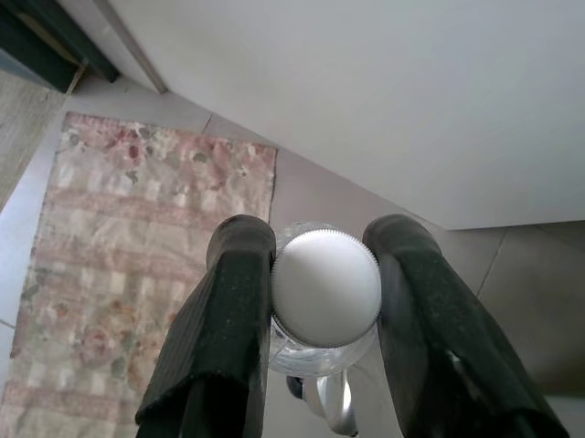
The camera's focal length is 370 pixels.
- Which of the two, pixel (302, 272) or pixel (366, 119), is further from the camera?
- pixel (366, 119)
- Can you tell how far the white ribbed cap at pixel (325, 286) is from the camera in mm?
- 81 mm
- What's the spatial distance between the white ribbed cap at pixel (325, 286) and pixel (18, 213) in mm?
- 758 mm
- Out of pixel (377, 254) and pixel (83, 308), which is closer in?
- pixel (377, 254)
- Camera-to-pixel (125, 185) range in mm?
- 657 mm
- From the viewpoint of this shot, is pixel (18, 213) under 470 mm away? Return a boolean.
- false
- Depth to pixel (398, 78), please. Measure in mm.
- 285 mm
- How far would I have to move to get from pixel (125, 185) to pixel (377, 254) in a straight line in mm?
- 658 mm
